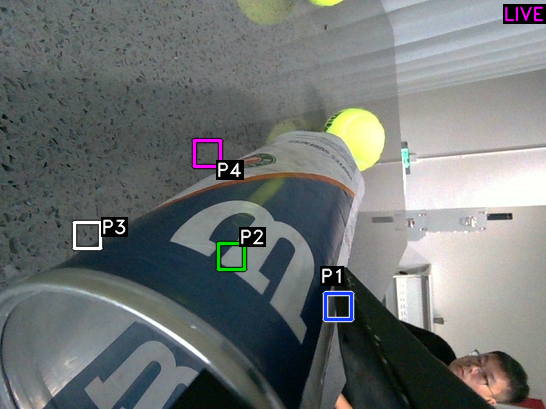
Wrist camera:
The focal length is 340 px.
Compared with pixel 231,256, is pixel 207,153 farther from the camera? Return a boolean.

True

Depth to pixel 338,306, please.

The range from the camera to pixel 338,306 is 0.089m.

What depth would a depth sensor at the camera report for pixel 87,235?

In camera coordinates, pixel 87,235 has a depth of 0.129m.

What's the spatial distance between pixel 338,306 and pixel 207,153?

From pixel 338,306 to pixel 207,153 it is 0.134m.

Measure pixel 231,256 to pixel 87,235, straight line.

Taking depth into account, pixel 231,256 and pixel 87,235 are 0.084m apart.

